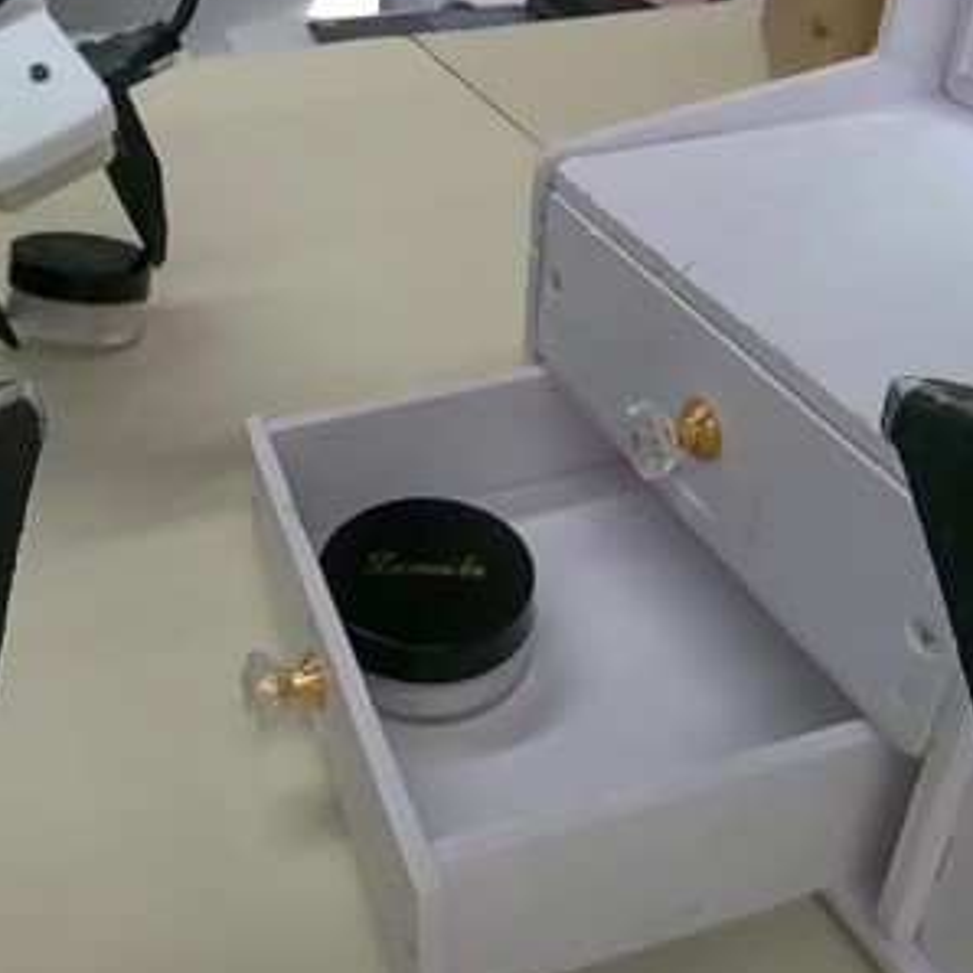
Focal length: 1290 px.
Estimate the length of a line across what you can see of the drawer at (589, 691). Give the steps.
Real size ≈ 14.8 cm
Opposite edges: (479, 384), (676, 934)
Size in pixels = sqrt((676 - 479)^2 + (934 - 384)^2) = 584 px
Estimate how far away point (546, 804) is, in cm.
30.1
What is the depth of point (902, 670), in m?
0.237
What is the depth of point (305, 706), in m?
0.329
